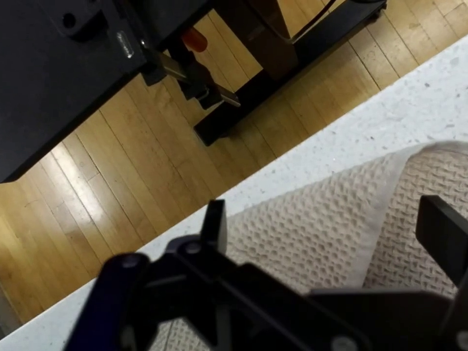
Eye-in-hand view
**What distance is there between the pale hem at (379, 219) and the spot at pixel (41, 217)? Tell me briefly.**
~136.8 cm

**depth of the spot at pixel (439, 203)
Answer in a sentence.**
Its depth is about 14.1 cm.

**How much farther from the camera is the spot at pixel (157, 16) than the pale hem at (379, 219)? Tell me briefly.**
11.5 cm more distance.

